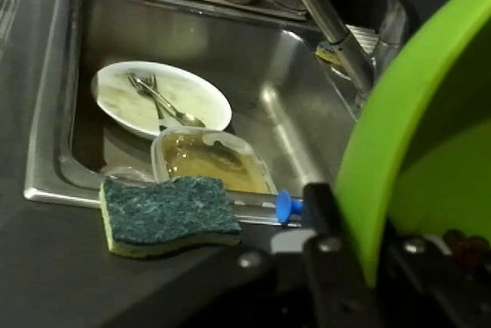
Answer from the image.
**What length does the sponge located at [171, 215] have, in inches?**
4.3 inches

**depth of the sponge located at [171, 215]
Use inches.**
18.2 inches

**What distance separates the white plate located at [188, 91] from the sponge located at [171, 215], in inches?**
19.2 inches

